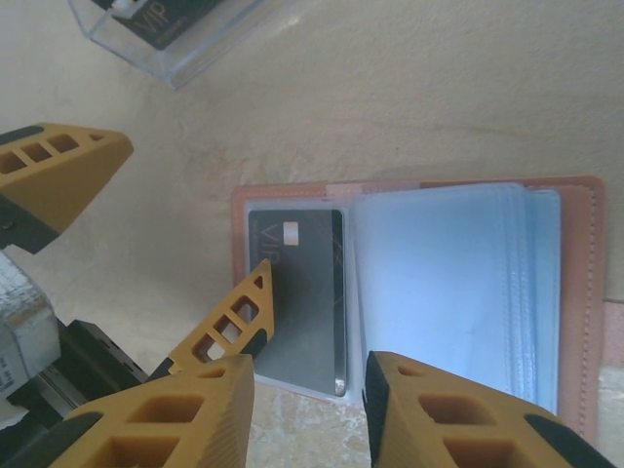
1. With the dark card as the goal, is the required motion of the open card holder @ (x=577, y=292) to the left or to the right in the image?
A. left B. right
A
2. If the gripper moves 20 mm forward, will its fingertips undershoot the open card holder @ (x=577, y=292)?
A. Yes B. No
A
